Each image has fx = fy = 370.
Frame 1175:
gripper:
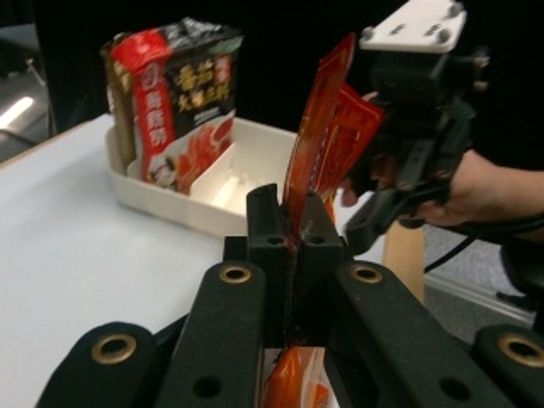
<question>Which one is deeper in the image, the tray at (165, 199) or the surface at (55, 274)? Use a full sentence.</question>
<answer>Of the surface at (55, 274) and the tray at (165, 199), the more distant from the viewpoint is the tray at (165, 199).</answer>
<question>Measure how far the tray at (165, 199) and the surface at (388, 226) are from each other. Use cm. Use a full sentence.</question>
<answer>The distance from the tray at (165, 199) to the surface at (388, 226) is 26.7 centimeters.</answer>
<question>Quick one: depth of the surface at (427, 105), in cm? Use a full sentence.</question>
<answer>The surface at (427, 105) lies at roughly 25.2 centimeters from the camera.</answer>
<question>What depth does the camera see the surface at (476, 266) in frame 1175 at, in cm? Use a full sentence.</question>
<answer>The photo places the surface at (476, 266) in frame 1175 at a depth of 145.5 centimeters.</answer>
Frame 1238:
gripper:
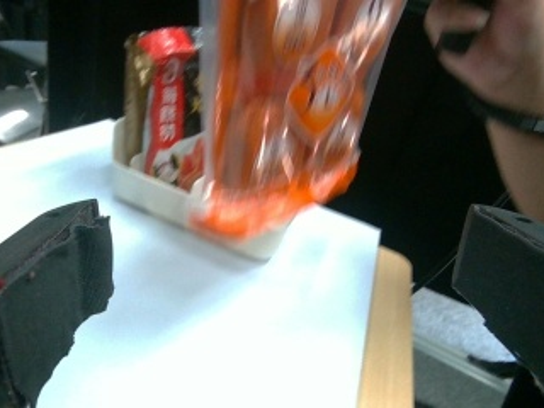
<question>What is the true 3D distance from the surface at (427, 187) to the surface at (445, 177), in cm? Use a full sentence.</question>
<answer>The estimated distance from the surface at (445, 177) to the surface at (427, 187) is 5.0 centimeters.</answer>
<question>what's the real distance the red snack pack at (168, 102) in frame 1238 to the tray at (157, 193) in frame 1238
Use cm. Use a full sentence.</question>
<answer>The tray at (157, 193) in frame 1238 lies at a distance from the red snack pack at (168, 102) in frame 1238 of about 9.9 centimeters.</answer>
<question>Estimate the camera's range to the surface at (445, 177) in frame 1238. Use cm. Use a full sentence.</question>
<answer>The range from the camera to the surface at (445, 177) in frame 1238 is 96.5 centimeters.</answer>
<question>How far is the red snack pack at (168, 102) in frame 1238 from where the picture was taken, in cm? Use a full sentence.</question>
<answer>As far as I can tell, the red snack pack at (168, 102) in frame 1238 is 39.0 centimeters from the camera.</answer>
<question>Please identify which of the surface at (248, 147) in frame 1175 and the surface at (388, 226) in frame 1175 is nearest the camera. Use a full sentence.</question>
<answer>Of the surface at (248, 147) in frame 1175 and the surface at (388, 226) in frame 1175, the lower depth value goes to the surface at (388, 226) in frame 1175.</answer>
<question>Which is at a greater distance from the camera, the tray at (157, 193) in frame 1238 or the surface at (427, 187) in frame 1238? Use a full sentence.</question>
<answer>Between the surface at (427, 187) in frame 1238 and the tray at (157, 193) in frame 1238, the one that lies farther from the camera is the surface at (427, 187) in frame 1238.</answer>
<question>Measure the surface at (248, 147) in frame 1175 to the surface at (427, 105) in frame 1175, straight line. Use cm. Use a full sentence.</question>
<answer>Measured point to point, the surface at (248, 147) in frame 1175 and the surface at (427, 105) in frame 1175 are 27.4 centimeters apart.</answer>
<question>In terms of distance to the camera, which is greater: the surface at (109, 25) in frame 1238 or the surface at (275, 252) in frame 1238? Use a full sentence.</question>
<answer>Seen from the camera, of the surface at (109, 25) in frame 1238 and the surface at (275, 252) in frame 1238 the further one is the surface at (109, 25) in frame 1238.</answer>
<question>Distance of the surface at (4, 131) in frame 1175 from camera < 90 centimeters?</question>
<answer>No</answer>
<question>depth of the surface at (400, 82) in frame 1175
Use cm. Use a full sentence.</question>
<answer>The depth of the surface at (400, 82) in frame 1175 is 24.9 centimeters.</answer>
